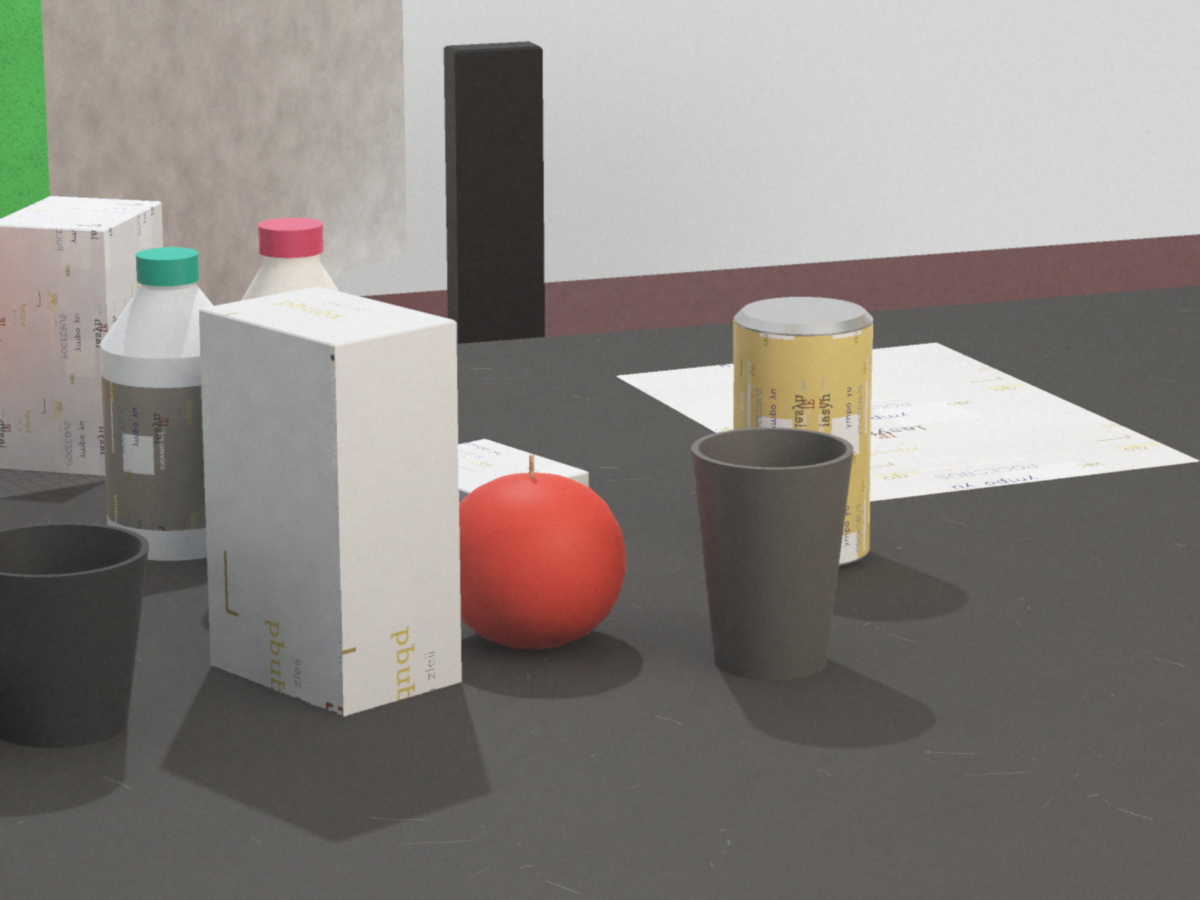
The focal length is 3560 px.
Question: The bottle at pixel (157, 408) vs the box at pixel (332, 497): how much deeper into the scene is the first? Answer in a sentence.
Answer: The difference in camera distance, the bottle at pixel (157, 408) minus the box at pixel (332, 497), is 0.22 m.

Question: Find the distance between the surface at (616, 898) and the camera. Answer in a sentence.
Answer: The surface at (616, 898) sits 1.30 m from the camera.

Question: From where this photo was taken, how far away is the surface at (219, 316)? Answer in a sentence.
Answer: The surface at (219, 316) lies at roughly 1.51 m from the camera.

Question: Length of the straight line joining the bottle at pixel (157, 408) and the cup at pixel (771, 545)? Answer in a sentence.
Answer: Taking depth into account, the bottle at pixel (157, 408) and the cup at pixel (771, 545) are 0.34 m apart.

